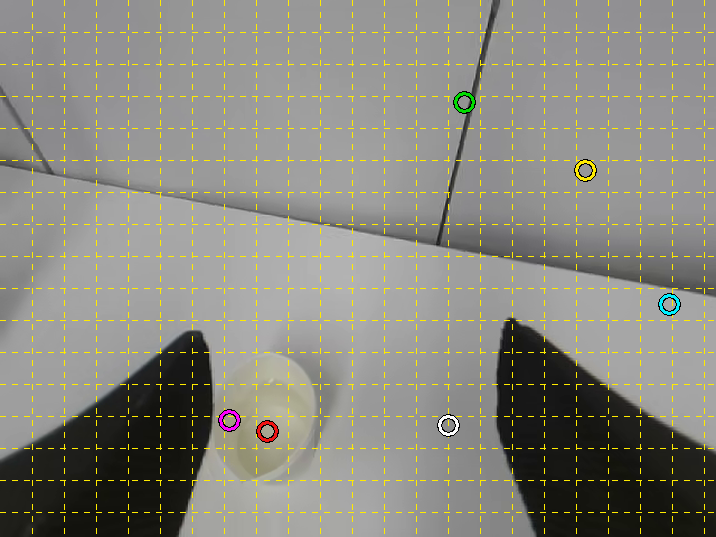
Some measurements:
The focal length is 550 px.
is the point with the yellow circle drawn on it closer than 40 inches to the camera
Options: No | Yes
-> Yes
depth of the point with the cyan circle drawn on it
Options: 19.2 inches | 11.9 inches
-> 19.2 inches
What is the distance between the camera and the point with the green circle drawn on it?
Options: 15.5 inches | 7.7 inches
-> 15.5 inches
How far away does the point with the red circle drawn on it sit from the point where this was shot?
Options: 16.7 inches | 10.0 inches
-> 16.7 inches
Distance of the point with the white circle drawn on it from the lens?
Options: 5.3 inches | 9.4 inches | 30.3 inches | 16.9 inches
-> 16.9 inches
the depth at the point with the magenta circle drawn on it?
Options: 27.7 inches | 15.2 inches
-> 15.2 inches
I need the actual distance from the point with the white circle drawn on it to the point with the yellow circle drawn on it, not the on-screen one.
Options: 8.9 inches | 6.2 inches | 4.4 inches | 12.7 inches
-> 8.9 inches
